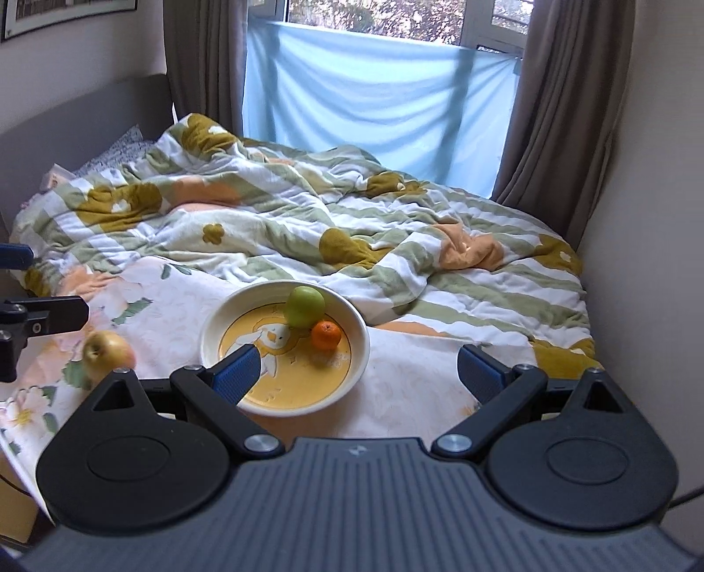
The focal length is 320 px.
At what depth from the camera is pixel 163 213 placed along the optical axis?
3.018 ft

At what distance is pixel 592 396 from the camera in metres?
0.069

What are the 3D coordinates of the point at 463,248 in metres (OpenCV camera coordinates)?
(0.300, -0.060, 0.877)

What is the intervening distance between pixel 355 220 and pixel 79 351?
0.805m

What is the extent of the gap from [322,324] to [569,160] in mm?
1235

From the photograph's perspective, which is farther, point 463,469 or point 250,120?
point 250,120

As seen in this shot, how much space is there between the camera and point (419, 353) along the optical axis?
0.405m

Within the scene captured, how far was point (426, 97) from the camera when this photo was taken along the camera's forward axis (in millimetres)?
1272

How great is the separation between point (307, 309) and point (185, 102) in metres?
1.561

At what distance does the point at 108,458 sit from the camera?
4.1 cm

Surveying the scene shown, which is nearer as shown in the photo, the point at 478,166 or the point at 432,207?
the point at 432,207

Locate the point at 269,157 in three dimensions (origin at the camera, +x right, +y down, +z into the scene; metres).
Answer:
(-0.334, -0.439, 1.196)

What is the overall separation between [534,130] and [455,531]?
1.363m

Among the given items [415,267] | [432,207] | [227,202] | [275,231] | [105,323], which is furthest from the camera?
[432,207]

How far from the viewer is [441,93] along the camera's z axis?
124.4cm

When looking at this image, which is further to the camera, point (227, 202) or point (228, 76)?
point (228, 76)

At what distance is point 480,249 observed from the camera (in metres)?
0.874

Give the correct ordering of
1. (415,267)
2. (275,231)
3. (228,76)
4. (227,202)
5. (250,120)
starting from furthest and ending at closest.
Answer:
(250,120), (228,76), (227,202), (275,231), (415,267)

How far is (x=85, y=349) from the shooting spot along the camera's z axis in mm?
269

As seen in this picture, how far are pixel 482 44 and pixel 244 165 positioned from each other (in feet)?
3.564

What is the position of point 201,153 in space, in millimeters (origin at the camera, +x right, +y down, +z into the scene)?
(-546, -411, 1016)

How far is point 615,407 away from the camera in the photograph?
0.195ft

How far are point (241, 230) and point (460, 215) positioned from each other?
69.2cm
